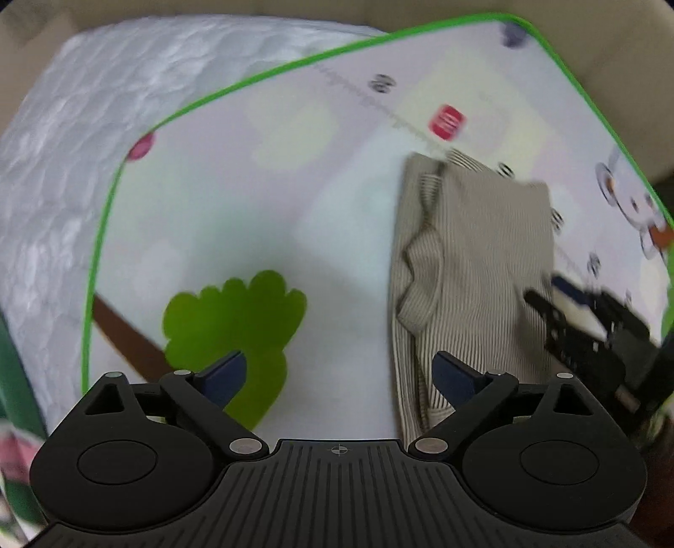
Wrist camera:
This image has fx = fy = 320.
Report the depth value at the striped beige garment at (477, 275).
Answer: Around 0.299 meters
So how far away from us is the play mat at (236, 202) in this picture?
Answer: Around 0.311 meters
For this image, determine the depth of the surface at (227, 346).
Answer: Around 0.292 meters
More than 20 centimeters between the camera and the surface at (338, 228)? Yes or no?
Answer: Yes
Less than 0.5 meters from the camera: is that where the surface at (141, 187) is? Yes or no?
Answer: Yes
